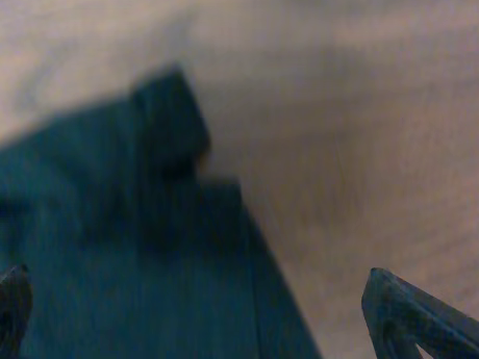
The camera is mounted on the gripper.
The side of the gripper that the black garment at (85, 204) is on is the left.
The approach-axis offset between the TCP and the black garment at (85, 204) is 3.2 inches.
